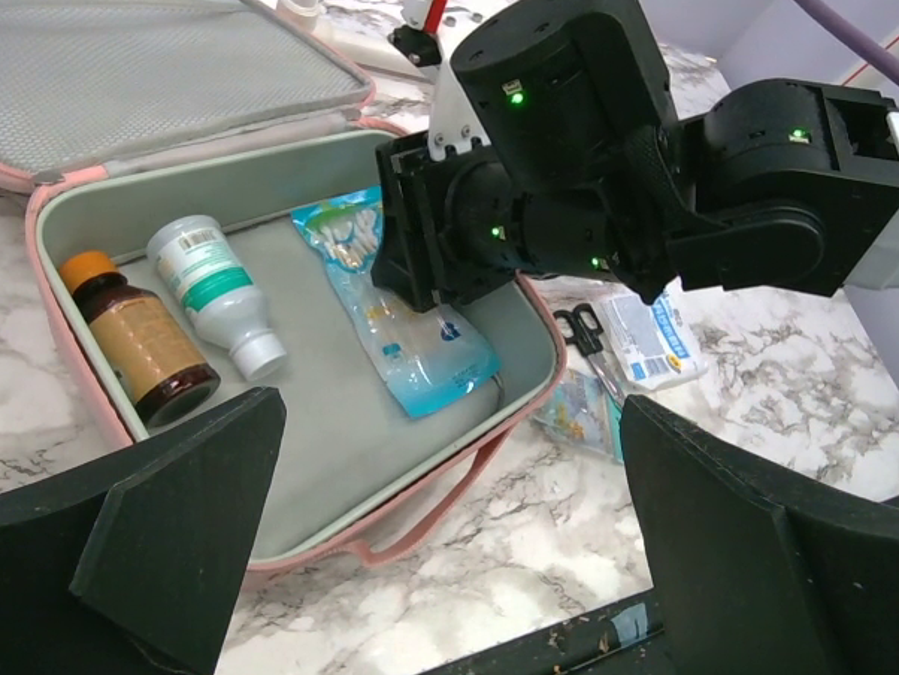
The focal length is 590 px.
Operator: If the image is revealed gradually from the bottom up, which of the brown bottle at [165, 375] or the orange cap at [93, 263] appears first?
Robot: the brown bottle
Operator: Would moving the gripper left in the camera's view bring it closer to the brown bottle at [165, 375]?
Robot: yes
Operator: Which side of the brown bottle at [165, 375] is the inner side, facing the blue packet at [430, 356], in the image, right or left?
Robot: right
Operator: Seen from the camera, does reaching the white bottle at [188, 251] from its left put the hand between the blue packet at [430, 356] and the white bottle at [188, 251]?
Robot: no
